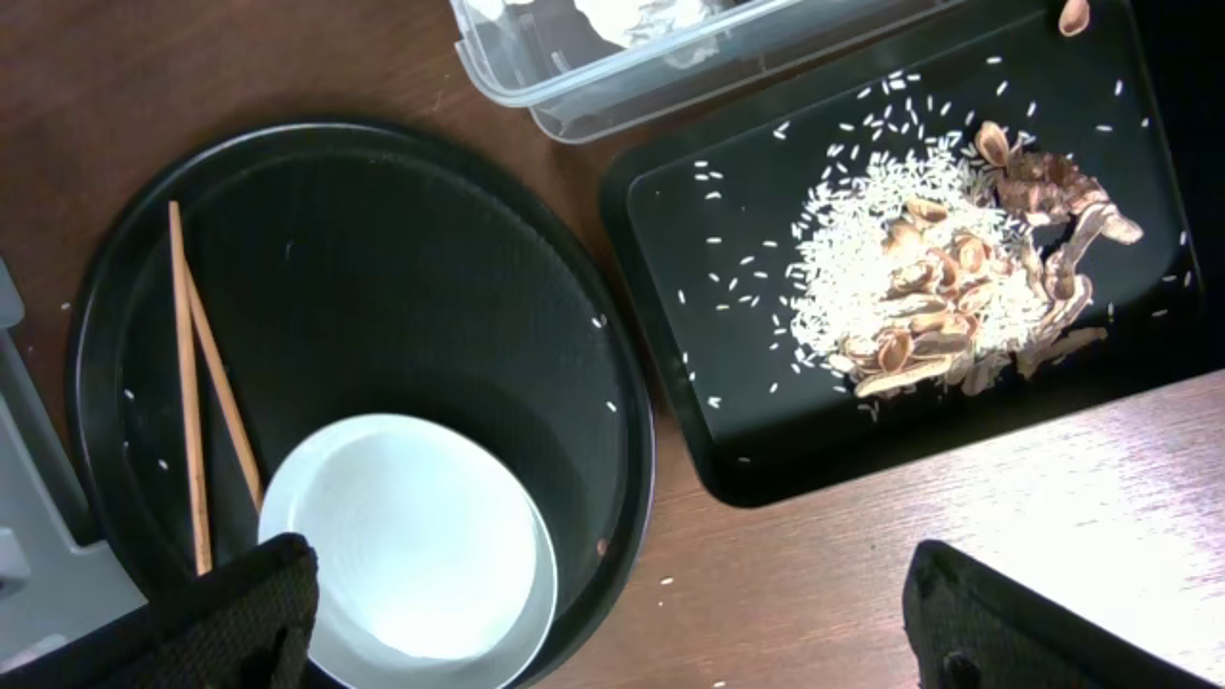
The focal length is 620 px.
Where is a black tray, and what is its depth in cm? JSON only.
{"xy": [789, 441], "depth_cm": 33.7}
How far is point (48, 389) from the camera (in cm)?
39.6
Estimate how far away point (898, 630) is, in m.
0.35
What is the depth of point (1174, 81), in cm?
28.2
